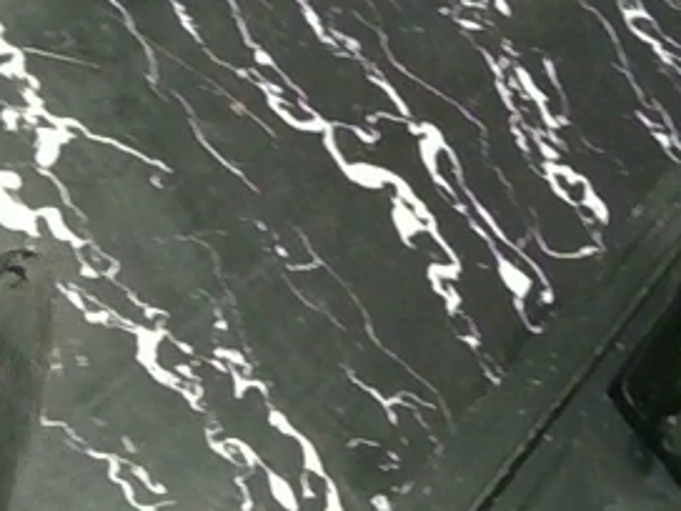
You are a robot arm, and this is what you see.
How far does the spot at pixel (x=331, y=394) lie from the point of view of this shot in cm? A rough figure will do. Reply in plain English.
I'd say 43 centimetres.
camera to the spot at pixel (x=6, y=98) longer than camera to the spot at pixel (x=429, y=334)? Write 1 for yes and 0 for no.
0
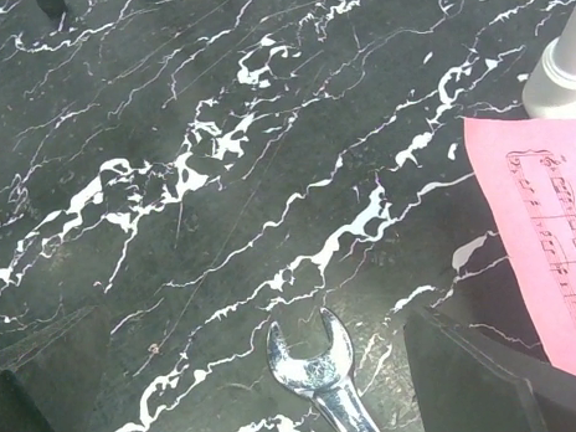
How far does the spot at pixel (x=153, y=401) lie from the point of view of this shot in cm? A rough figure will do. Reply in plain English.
I'd say 30 centimetres.
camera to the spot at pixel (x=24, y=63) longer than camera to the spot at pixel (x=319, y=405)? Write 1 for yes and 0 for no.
1
